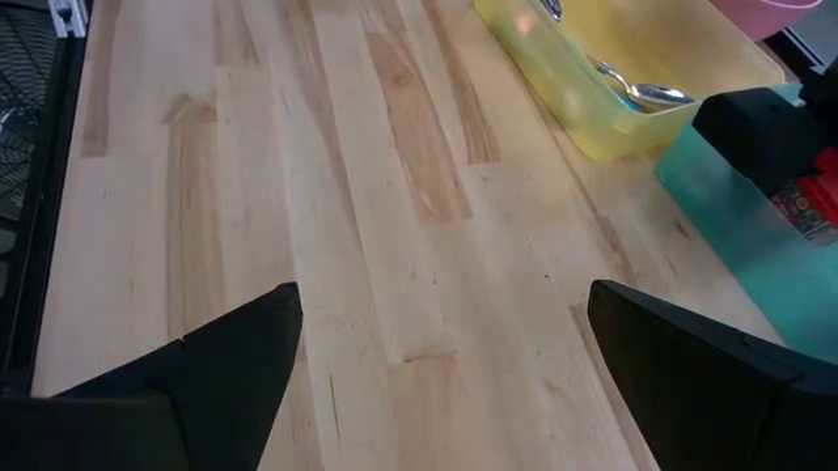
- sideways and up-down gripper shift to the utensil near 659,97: 22 cm right / 3 cm up
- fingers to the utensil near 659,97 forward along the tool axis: 32 cm
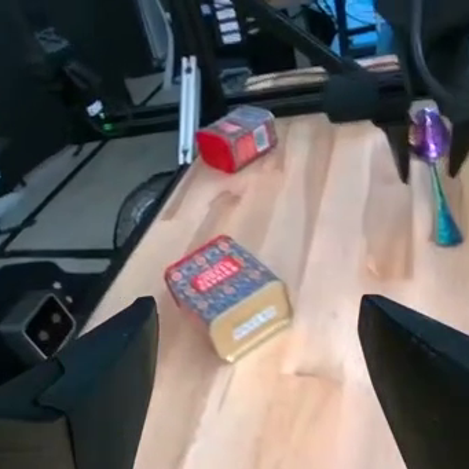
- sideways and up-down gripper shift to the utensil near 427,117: 15 cm right / 3 cm up
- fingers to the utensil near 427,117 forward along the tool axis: 27 cm
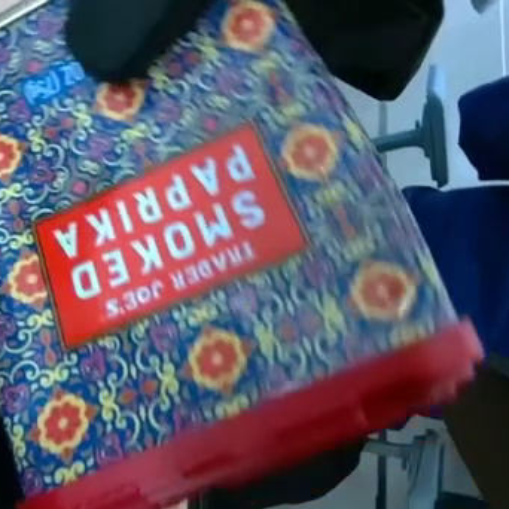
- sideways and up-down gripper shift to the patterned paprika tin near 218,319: 1 cm left / 3 cm up
